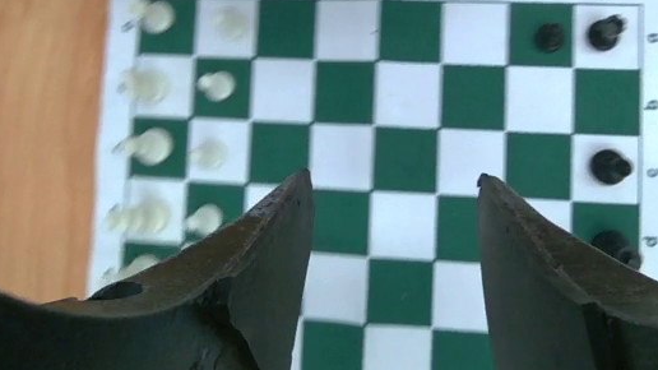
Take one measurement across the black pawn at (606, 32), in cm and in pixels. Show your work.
True size ≈ 2.1 cm
Edge pixels: (589, 42), (626, 23)
Size in pixels = √((626 − 589)² + (42 − 23)²) = 42 px
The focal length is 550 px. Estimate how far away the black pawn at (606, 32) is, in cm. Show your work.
Depth = focal length × true size ÷ size in pixels = 550 × 2.1 ÷ 42 = 27.5 cm
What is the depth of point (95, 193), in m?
0.331
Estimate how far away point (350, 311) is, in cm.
31.0
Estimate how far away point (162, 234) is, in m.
0.323
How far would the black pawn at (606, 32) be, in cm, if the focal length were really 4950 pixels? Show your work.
Depth = focal length × true size ÷ size in pixels = 4950 × 2.1 ÷ 42 = 247.5 cm
